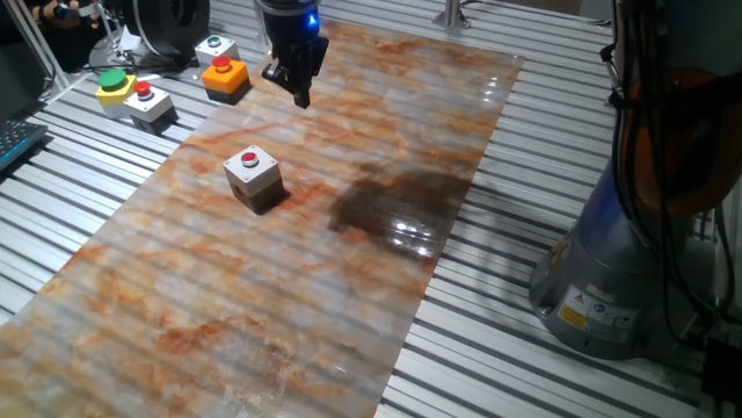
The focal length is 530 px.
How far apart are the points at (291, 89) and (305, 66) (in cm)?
4.3
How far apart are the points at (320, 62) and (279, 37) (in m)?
0.106
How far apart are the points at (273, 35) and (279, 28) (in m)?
0.020
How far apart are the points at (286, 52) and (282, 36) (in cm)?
2.8
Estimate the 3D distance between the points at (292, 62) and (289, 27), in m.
0.064
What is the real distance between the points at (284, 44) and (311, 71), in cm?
8.7
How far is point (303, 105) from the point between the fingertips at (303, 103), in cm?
1.5
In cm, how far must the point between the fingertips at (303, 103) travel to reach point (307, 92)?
2.6
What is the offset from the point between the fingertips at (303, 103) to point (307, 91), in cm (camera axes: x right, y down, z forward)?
1.0, -1.5, -2.2
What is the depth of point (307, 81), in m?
0.809
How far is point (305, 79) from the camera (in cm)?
80.9
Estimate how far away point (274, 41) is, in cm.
72.7
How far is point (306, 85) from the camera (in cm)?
81.6
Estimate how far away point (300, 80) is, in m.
0.791
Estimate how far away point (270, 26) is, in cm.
71.2
